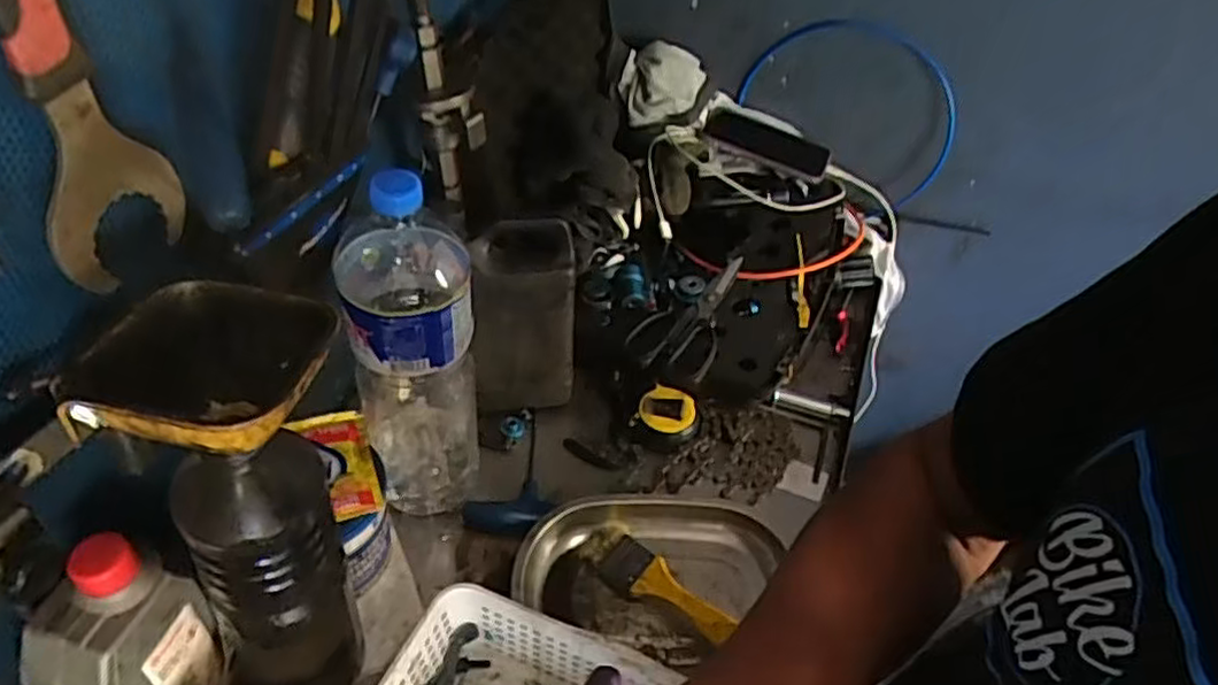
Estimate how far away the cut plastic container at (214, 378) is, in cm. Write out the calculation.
Edges: (72, 363), (313, 382)
Actual size ≈ 11.2 cm
Size in pixels = √((313 - 72)² + (382 - 363)²) = 242 px
Focal length ≈ 770 px
Distance = focal length · actual size / size in pixels = 770 · 11.2 / 242 = 35.6 cm
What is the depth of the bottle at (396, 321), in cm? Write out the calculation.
Edges: (396, 168), (415, 515)
Actual size ≈ 25.7 cm
Size in pixels = √((415 - 396)² + (515 - 168)²) = 348 px
Distance = focal length · actual size / size in pixels = 770 · 25.7 / 348 = 56.9 cm
